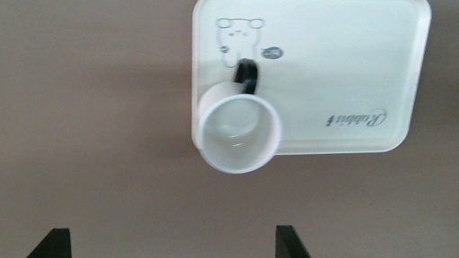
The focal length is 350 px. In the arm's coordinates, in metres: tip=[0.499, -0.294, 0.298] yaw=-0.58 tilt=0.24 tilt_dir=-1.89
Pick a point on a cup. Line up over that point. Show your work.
Cup: at (239, 131)
Where the gripper would land: (173, 78)
Gap right in the picture ≈ 0.087 m
Gap up in the picture ≈ -0.078 m
Picture right, in the arm's axes = (cos(yaw), sin(yaw)) = (cos(-0.58), sin(-0.58)) = (0.836, -0.548)
Picture up, in the arm's axes = (-sin(yaw), cos(yaw)) = (0.548, 0.836)
Move = gap right * picture right + gap up * picture up = 0.087 * (0.836, -0.548) + (-0.078) * (0.548, 0.836) = (0.030, -0.113) m
Target = tip + move = (0.499, -0.294) + (0.030, -0.113) = (0.529, -0.407) m
Distance to move = sqrt(0.030^2 + (-0.113)^2) = 0.117 m
Lined up before moving (within 0.02 m)? 0.117 >= 0.02, so no
